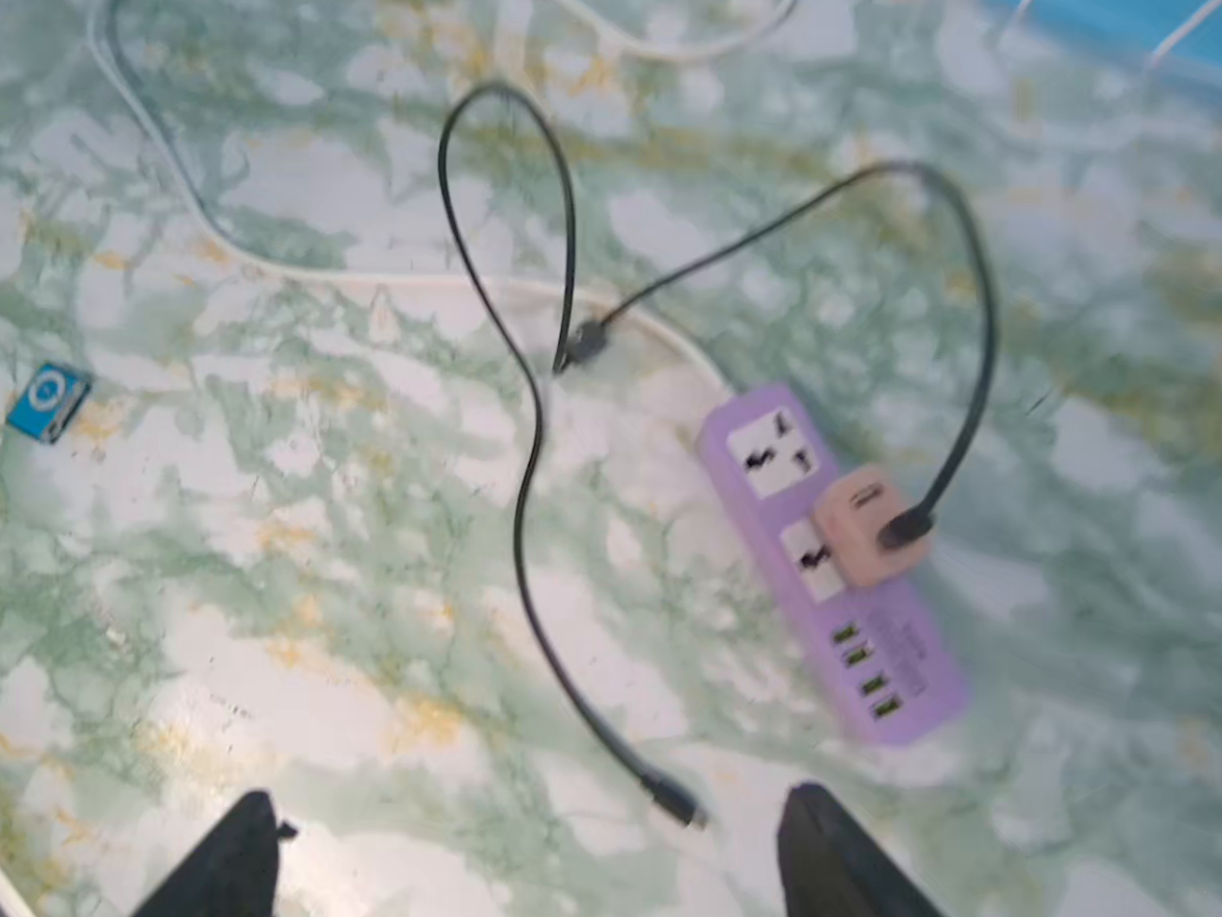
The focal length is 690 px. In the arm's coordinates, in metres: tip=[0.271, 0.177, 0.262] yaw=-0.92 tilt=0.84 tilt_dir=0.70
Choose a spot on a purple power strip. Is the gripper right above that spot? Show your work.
Purple power strip: at (867, 633)
Going straight down, the gripper lands at: (548, 753)
Offset right in the picture: about 0.144 m
Offset up in the picture: about 0.049 m
Picture right, in the arm's axes = (cos(yaw), sin(yaw)) = (cos(-0.92), sin(-0.92)) = (0.606, -0.796)
Picture up, in the arm's axes = (-sin(yaw), cos(yaw)) = (0.796, 0.606)
Move = offset right * picture right + offset up * picture up = 0.144 * (0.606, -0.796) + 0.049 * (0.796, 0.606) = (0.126, -0.085) m
Goal = tip + move = (0.271, 0.177) + (0.126, -0.085) = (0.397, 0.092) m
Distance to move = sqrt(0.126^2 + (-0.085)^2) = 0.152 m
Lined up (within 0.02 m)? 0.152 >= 0.02, so no
